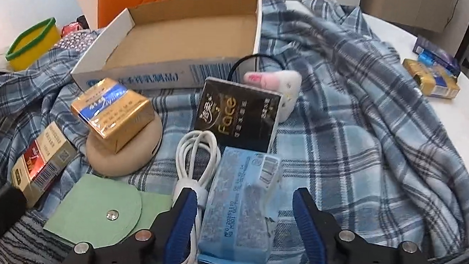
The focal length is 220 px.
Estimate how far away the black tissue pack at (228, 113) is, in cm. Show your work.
Physical span ≈ 6.4 cm
Opposite edges: (199, 107), (277, 125)
Span in pixels = √((277 - 199)² + (125 - 107)²) = 80 px
Depth = focal length · physical span / span in pixels = 220 · 6.4 / 80 = 17.6 cm
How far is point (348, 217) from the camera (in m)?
0.130
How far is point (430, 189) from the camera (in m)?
0.127
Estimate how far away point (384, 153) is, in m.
0.160
